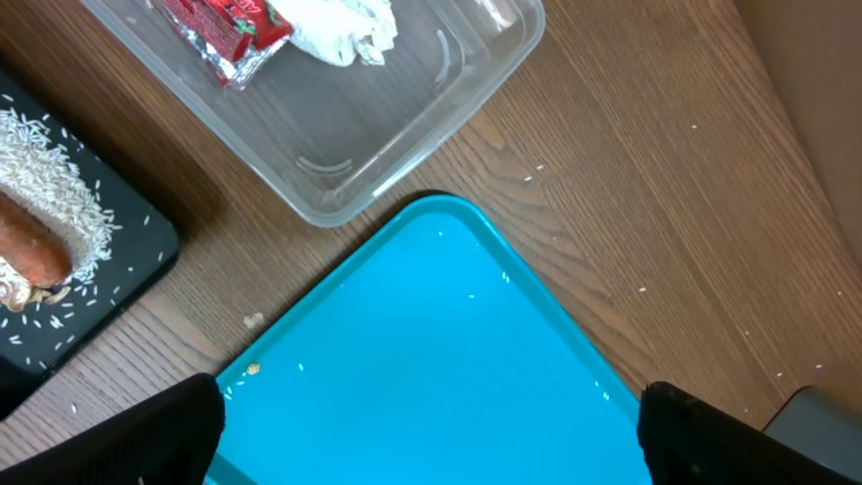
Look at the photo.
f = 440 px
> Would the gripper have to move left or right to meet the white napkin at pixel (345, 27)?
left
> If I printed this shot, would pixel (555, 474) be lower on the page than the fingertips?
yep
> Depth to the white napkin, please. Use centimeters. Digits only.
27.7
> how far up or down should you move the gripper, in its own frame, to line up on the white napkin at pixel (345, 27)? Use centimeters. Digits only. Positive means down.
-7.4
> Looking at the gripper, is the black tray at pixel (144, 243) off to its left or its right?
left
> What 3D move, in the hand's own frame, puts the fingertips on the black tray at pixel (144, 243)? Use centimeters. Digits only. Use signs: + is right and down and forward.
[-19.8, 5.8, 19.7]
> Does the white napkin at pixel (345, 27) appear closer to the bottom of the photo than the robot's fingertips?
nope
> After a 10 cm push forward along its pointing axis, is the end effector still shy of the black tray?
yep
